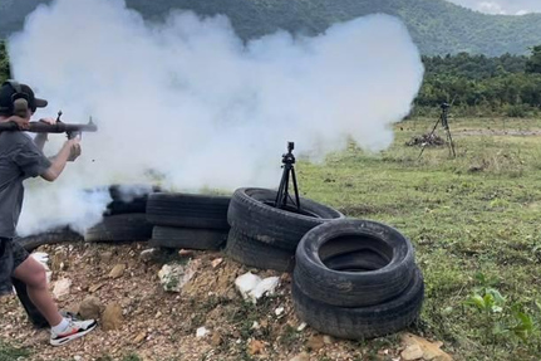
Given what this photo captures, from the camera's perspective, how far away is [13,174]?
15.0ft

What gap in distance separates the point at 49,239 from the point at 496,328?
4493 millimetres

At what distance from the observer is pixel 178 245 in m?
6.27

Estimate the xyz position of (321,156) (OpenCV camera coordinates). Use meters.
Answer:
(0.69, -0.32, 8.85)

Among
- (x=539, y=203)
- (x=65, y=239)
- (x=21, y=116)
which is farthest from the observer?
(x=539, y=203)

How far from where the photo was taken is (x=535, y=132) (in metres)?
23.1

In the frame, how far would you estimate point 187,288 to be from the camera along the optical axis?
232 inches

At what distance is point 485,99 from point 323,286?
93.9 ft

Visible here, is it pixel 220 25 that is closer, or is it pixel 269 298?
pixel 269 298

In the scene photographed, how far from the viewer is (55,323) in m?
5.40

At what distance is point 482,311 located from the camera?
18.2 feet

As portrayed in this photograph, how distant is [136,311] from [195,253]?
763mm

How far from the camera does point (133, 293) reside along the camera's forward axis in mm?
6049

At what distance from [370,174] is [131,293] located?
9.10 meters

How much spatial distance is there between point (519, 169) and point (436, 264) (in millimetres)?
8010

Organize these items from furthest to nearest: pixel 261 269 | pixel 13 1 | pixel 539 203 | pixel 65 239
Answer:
pixel 13 1 → pixel 539 203 → pixel 65 239 → pixel 261 269

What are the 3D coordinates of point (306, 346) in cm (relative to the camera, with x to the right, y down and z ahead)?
(26, 119, 481)

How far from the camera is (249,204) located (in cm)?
569

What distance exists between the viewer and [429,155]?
17.3m

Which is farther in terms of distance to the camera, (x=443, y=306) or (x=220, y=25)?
(x=220, y=25)

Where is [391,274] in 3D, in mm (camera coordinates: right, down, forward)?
(851, 663, 4683)

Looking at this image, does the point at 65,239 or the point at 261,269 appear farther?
the point at 65,239

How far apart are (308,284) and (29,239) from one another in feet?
11.1
